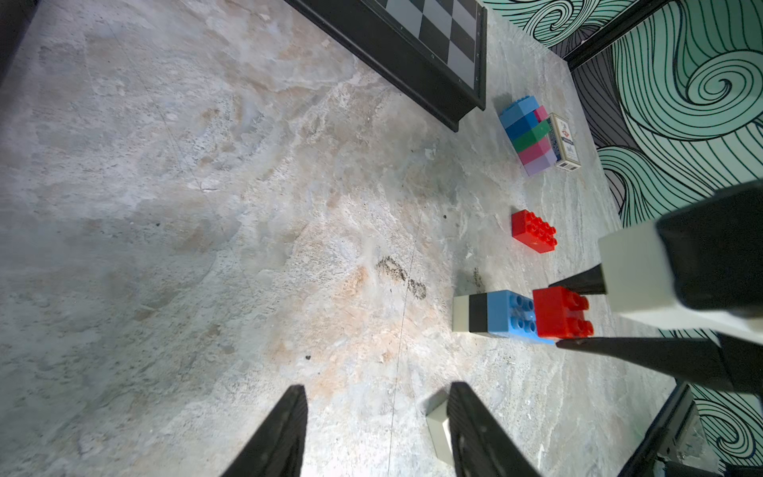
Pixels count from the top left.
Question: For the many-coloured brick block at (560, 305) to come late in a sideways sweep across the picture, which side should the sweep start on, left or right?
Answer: left

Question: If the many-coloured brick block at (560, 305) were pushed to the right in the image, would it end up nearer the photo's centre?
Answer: no

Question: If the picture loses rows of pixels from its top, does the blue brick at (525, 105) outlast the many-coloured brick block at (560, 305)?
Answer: no

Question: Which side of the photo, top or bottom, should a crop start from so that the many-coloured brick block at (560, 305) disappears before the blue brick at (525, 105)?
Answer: bottom

